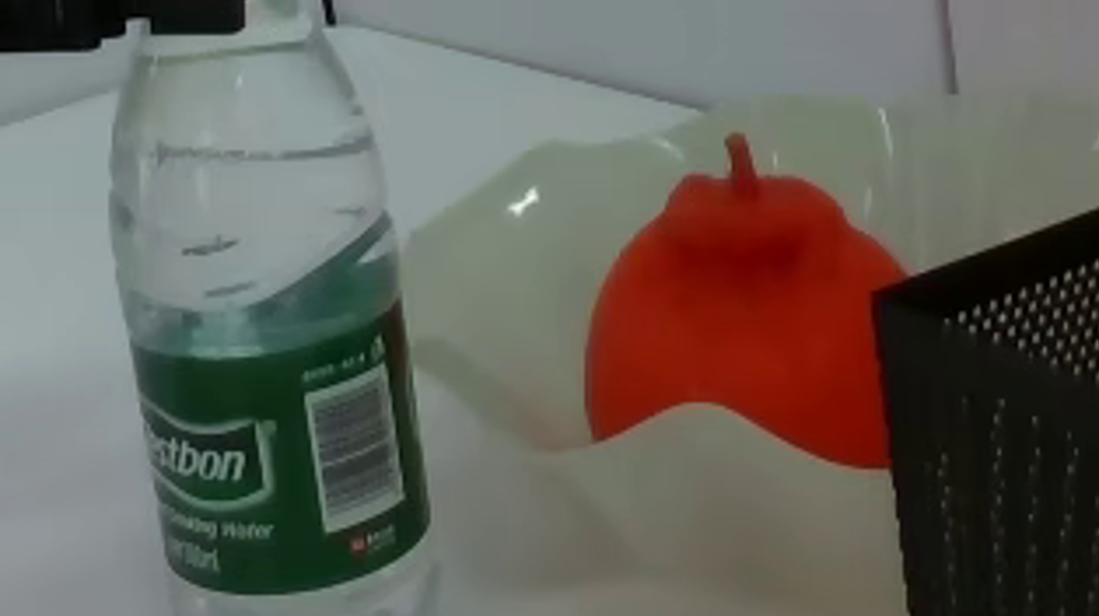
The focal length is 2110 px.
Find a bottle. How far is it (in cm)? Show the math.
Location: (250, 187)
Opposite edges: (122, 306), (395, 261)
Span in the image = sqrt((395 - 122)**2 + (306 - 261)**2) = 277 px
Actual span ~ 5.8 cm
Distance from the camera = focal length * actual span / span in the image = 2110 * 5.8 / 277 = 44.2 cm
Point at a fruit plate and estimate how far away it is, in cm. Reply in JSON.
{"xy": [943, 176], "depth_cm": 58.8}
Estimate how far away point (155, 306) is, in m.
0.436
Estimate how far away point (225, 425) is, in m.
0.435
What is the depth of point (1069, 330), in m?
0.358
